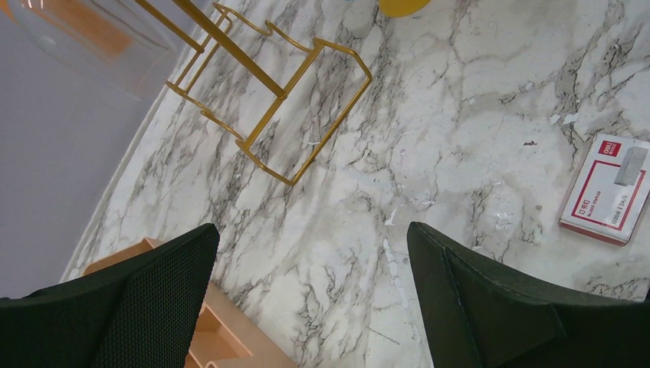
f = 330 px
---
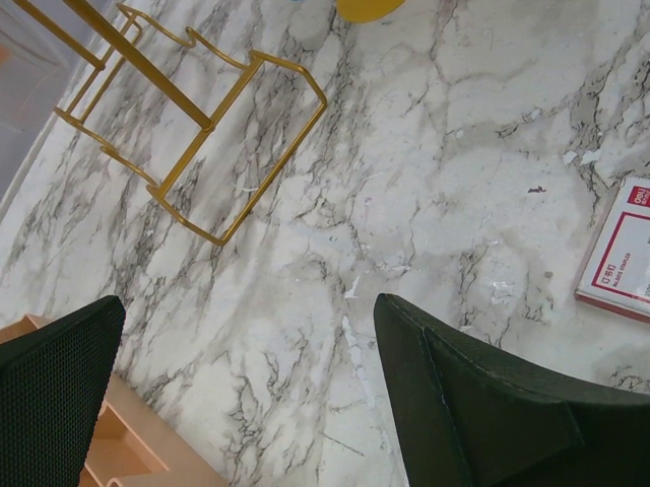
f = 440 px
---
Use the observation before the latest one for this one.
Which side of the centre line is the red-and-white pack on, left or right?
right
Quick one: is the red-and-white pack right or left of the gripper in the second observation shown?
right
